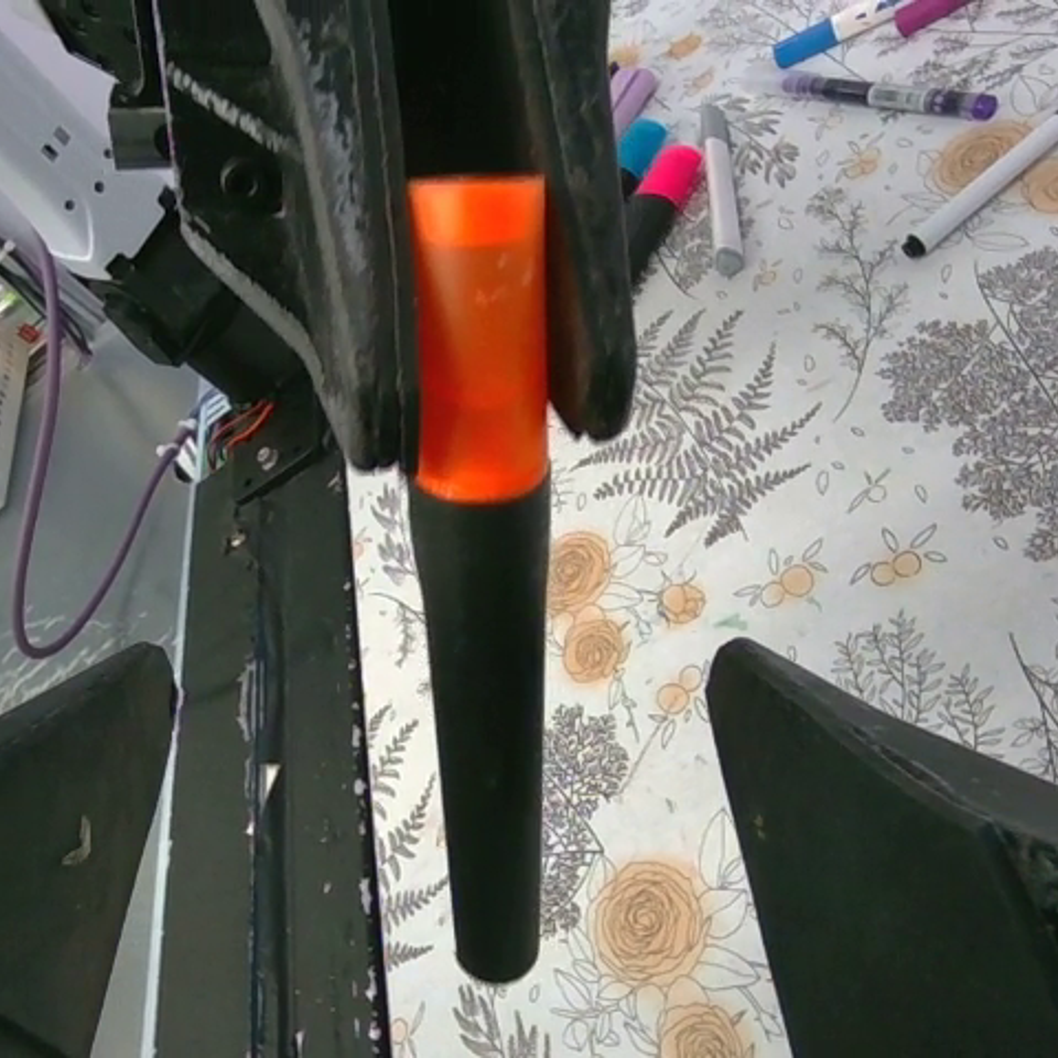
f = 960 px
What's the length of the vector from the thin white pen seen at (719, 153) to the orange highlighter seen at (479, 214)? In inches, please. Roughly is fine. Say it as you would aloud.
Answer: seventeen inches
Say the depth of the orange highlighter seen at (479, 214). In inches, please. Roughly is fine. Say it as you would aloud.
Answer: four inches
